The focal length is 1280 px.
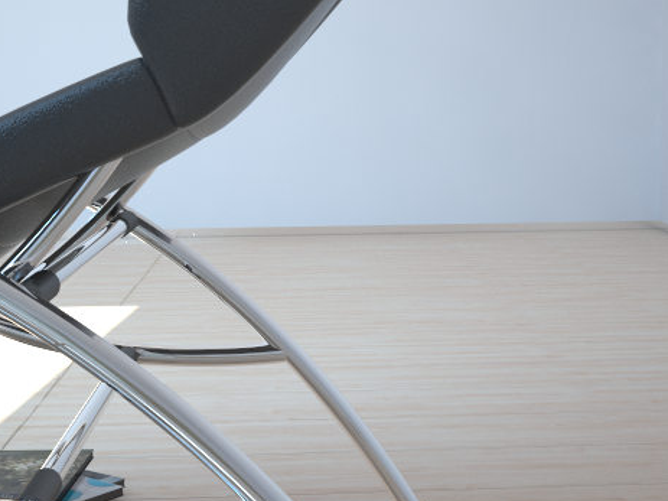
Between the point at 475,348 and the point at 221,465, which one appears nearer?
the point at 221,465

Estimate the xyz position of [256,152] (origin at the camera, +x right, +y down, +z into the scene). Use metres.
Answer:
(-0.36, -0.46, 6.01)

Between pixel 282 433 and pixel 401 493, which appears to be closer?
pixel 401 493

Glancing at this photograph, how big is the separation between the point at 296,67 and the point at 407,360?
2.94 metres

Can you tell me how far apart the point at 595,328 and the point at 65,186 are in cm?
256

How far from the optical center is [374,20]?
234 inches

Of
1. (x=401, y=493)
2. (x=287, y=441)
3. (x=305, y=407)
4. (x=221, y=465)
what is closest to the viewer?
(x=221, y=465)

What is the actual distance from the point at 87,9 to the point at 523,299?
9.12 ft

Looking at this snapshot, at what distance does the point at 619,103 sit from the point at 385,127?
1121 millimetres

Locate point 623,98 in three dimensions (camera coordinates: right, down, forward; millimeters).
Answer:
(1379, -721, 6025)

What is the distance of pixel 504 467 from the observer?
2.35 m

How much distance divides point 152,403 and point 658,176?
5206mm

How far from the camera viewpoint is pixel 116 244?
19.0 ft

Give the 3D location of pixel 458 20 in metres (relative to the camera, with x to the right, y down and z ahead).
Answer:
(0.58, -1.08, 5.96)

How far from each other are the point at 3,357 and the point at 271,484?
2336 millimetres

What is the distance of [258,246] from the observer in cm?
567

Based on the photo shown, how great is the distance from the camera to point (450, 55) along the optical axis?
5.98 metres

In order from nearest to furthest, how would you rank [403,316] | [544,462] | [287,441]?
[544,462], [287,441], [403,316]

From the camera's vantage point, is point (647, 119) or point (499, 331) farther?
point (647, 119)

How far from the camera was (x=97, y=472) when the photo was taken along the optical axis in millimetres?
2272

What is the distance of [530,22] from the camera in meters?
5.97

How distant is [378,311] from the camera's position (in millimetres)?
3997

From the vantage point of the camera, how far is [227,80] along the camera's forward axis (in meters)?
1.19
